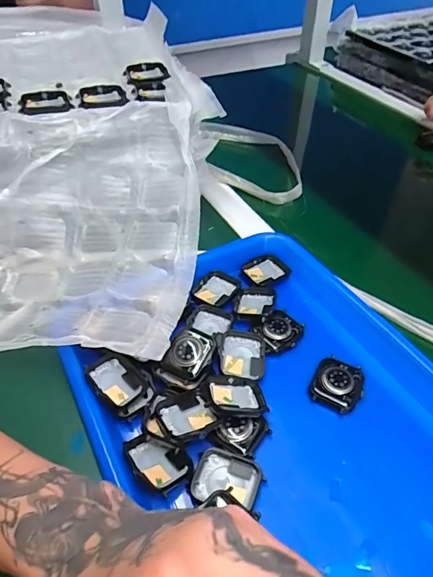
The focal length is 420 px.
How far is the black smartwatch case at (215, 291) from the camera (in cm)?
41.6
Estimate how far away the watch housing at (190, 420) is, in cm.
30.7
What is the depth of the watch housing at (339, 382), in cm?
33.5
